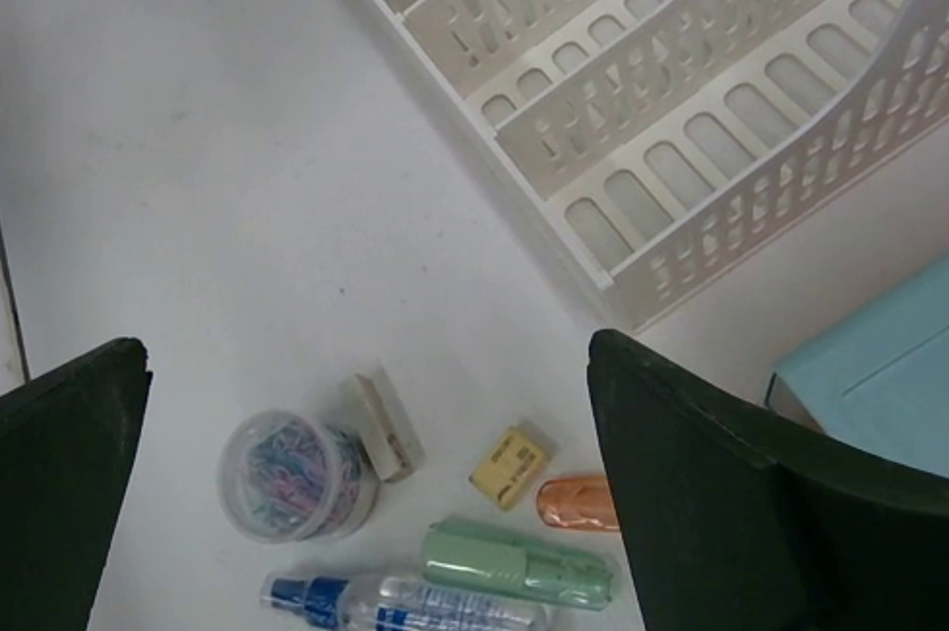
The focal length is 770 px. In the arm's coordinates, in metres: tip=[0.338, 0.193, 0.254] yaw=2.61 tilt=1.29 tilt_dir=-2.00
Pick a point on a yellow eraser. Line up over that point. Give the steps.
Yellow eraser: pixel (516, 461)
Where the gripper would land: (555, 478)
Offset right in the picture ~ -0.016 m
Offset up in the picture ~ 0.008 m
Picture right, in the arm's axes = (cos(yaw), sin(yaw)) = (cos(2.61), sin(2.61)) = (-0.862, 0.507)
Picture up, in the arm's axes = (-sin(yaw), cos(yaw)) = (-0.507, -0.862)
Move = offset right * picture right + offset up * picture up = -0.016 * (-0.862, 0.507) + 0.008 * (-0.507, -0.862) = (0.010, -0.015) m
Goal = tip + move = (0.338, 0.193) + (0.010, -0.015) = (0.348, 0.178) m
Length of the move = sqrt(0.010**2 + (-0.015)**2) = 0.018 m
Lined up before the move (within 0.02 m)? 0.018 < 0.02, so yes
